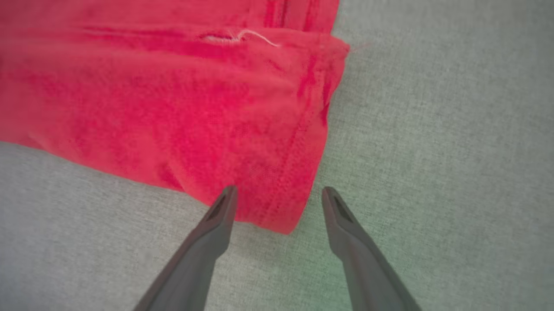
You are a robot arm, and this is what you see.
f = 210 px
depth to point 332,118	12.8 cm.
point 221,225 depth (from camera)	8.1 cm.
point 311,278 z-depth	12.2 cm.
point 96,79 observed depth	11.9 cm.
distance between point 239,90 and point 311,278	11.2 cm.
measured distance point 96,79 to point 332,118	13.9 cm.
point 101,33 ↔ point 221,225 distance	14.2 cm.
